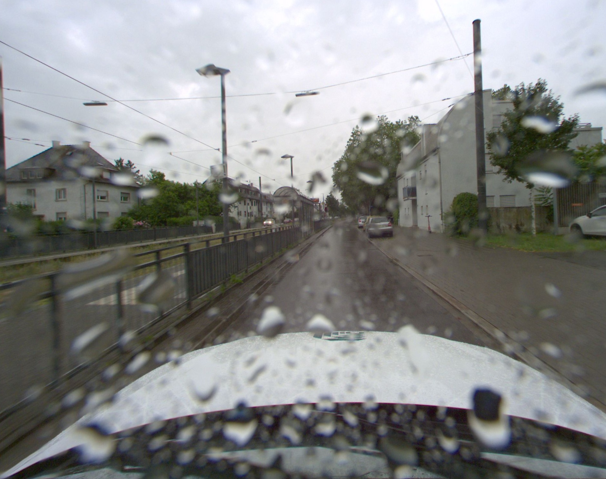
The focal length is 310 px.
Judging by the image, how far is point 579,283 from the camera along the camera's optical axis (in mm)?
5529

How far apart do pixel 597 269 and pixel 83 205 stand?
47869mm

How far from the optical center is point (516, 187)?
61.4ft

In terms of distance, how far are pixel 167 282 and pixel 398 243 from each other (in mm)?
13157

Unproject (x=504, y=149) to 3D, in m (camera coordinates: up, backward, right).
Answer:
(3.64, -11.74, 8.33)

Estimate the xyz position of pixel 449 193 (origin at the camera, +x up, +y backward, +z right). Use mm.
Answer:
(2963, -19384, 9687)

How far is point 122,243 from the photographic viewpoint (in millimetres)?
20308

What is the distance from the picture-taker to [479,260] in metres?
9.06

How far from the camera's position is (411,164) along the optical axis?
91.5 feet

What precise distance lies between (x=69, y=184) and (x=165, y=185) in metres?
10.3

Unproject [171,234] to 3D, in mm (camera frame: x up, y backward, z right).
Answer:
(457, -25616, -10116)

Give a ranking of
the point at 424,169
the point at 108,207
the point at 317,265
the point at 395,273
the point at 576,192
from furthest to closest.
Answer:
the point at 108,207, the point at 424,169, the point at 576,192, the point at 317,265, the point at 395,273

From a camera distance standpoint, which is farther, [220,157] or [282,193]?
[282,193]

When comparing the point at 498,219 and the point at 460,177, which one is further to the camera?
the point at 460,177

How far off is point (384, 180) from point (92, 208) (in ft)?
123

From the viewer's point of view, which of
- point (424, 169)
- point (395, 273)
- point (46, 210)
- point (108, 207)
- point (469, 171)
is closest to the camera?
point (395, 273)

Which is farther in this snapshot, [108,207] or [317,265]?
[108,207]

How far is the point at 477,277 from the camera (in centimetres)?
669

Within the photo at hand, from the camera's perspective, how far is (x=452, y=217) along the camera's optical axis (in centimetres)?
1605

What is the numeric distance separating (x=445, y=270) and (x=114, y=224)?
28600mm

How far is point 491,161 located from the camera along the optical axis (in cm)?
1199

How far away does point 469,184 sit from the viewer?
62.9 ft

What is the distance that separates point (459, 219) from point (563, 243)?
19.0 ft
